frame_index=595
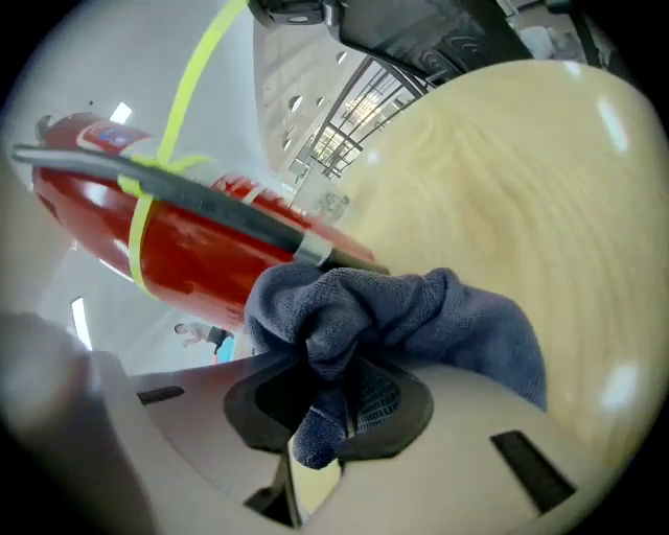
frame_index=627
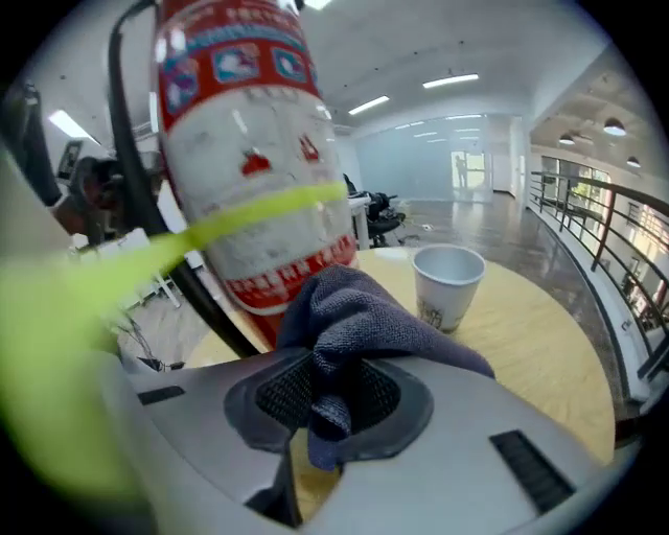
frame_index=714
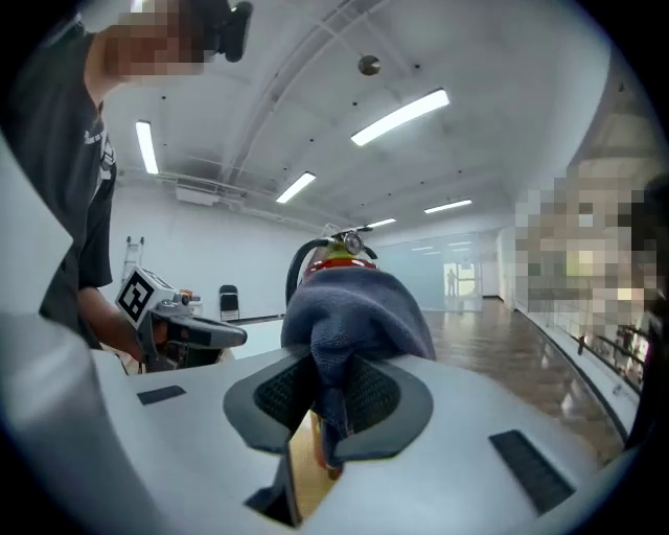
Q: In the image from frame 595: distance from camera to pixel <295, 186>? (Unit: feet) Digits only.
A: 15.9
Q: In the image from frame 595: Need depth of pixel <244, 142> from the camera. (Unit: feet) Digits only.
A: 10.3
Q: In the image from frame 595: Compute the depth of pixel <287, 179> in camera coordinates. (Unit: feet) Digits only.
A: 15.6
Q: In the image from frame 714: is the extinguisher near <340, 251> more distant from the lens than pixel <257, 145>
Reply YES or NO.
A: NO
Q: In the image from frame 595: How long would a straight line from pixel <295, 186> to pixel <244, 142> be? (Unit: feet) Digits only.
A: 6.8
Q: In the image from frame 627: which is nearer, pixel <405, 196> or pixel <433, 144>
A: pixel <433, 144>
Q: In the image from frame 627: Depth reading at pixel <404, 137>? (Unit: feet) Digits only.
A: 12.1
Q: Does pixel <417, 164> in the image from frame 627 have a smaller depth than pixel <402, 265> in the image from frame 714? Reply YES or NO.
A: YES
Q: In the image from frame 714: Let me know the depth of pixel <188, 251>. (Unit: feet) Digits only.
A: 9.6
